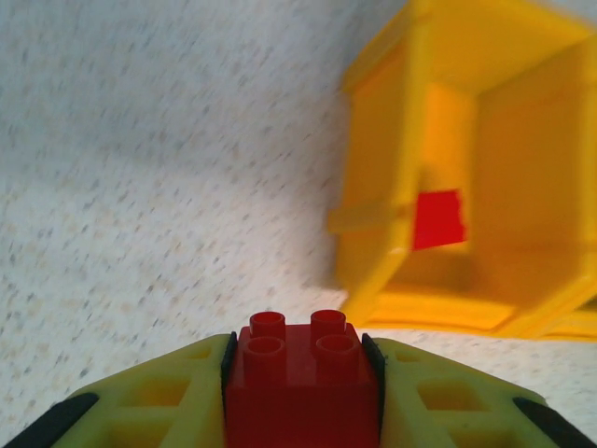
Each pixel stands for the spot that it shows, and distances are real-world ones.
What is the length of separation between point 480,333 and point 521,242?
0.060 metres

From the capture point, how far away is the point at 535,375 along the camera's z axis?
26.4 cm

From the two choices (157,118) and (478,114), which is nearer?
(157,118)

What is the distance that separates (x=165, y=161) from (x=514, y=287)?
0.213 m

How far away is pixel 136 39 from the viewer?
196 mm

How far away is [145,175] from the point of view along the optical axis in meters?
0.192

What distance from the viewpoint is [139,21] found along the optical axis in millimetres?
197

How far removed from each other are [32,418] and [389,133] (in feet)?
0.698

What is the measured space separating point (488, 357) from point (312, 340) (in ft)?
0.707

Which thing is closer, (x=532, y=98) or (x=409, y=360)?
(x=409, y=360)

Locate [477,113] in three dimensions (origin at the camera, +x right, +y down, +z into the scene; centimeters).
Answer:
(12.9, -7.9, 26.0)

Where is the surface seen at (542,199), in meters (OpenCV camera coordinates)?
(0.140, -0.014, 0.206)

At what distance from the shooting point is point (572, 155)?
19.3 cm

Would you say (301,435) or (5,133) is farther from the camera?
(5,133)

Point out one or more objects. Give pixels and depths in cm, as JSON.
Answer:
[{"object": "red brick", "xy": [303, 378], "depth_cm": 7.6}]

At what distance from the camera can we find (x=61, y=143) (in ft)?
0.593

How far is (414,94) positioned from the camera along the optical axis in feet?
0.514

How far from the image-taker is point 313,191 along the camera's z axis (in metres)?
0.221
